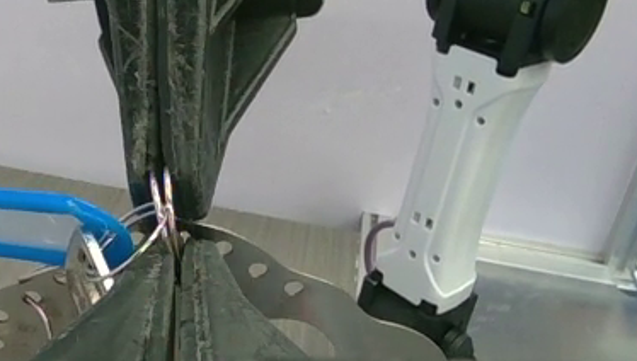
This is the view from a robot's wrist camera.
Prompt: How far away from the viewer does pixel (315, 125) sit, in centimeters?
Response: 88.6 cm

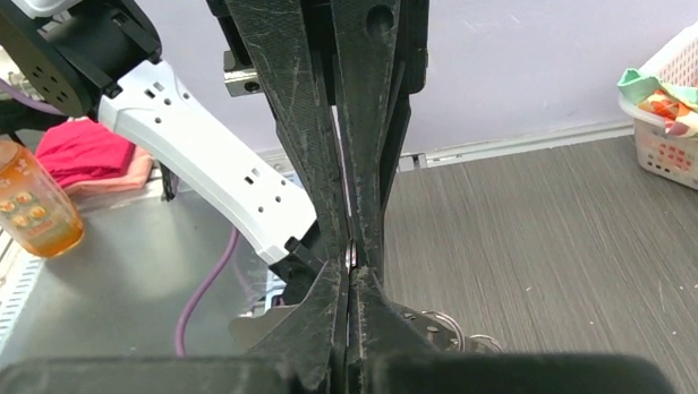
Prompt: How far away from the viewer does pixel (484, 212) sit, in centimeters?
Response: 60.8 cm

